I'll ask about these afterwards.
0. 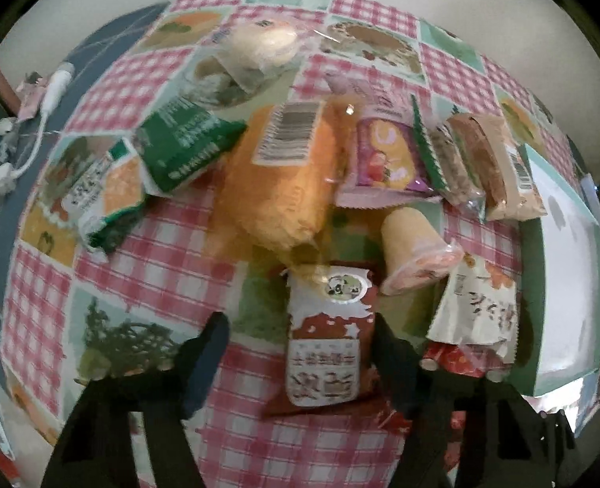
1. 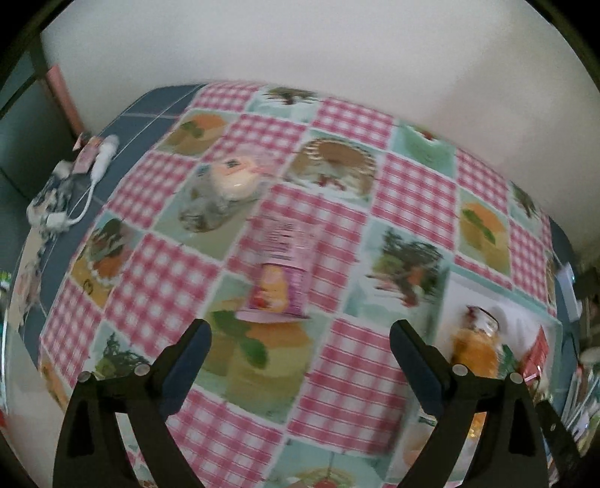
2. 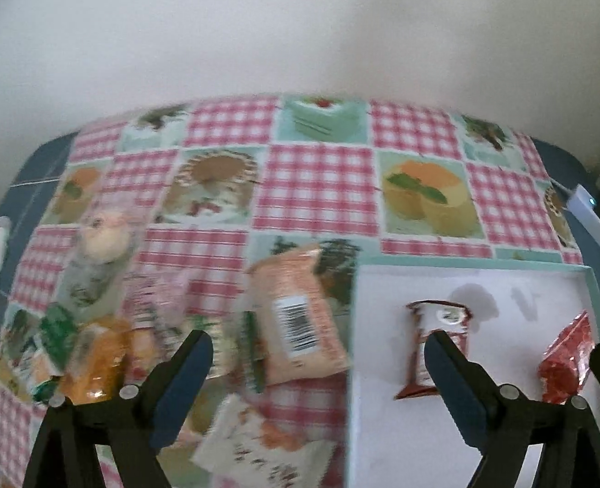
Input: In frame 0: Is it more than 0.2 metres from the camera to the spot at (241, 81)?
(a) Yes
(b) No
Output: (b) No
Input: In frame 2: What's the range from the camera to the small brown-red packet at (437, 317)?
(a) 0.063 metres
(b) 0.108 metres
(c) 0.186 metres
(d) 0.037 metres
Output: (c) 0.186 metres
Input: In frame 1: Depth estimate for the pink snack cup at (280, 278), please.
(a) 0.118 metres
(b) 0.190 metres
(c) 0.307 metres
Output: (b) 0.190 metres
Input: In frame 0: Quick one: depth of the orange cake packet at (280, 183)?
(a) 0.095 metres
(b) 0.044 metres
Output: (a) 0.095 metres
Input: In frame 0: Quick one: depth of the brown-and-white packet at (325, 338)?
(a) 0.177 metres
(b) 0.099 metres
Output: (b) 0.099 metres
